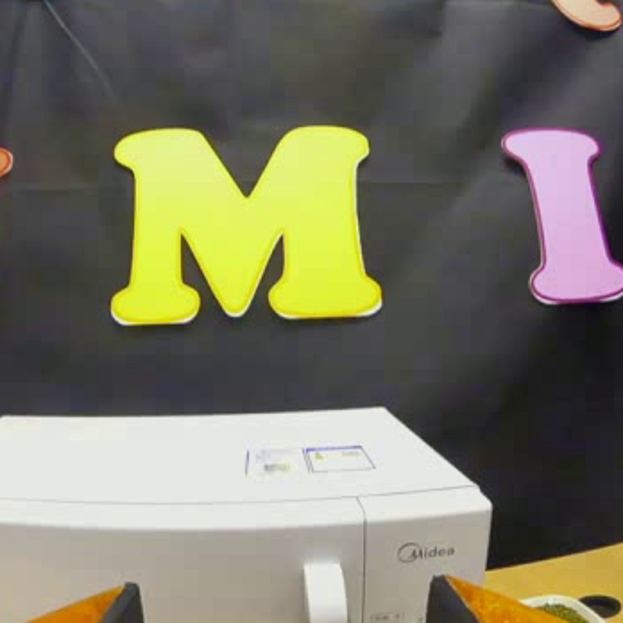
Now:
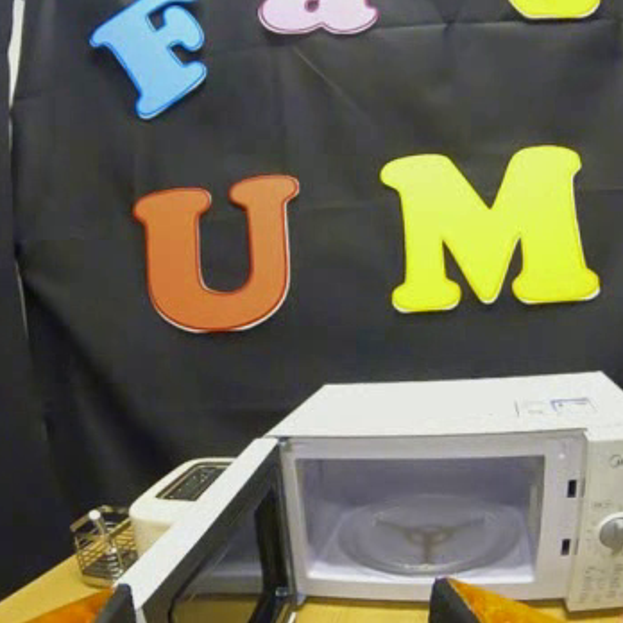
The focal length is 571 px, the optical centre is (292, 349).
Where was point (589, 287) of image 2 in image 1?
[368, 300]
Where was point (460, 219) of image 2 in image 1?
[207, 208]
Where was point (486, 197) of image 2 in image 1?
[243, 184]
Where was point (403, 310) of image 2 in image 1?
[125, 322]
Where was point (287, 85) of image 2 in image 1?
[27, 44]
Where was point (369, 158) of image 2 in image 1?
[104, 131]
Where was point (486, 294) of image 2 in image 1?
[233, 304]
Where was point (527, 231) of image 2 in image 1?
[291, 227]
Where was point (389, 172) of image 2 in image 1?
[125, 148]
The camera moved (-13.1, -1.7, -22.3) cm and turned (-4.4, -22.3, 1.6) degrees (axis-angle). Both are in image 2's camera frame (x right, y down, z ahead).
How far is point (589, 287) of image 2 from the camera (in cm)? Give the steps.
Same point in image 1: (368, 300)
Lens distortion: too large to triangulate
Depth by eye ≈ 89.3 cm
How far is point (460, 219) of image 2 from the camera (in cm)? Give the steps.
Same point in image 1: (207, 208)
Lens distortion: too large to triangulate
Depth by eye ≈ 94.2 cm
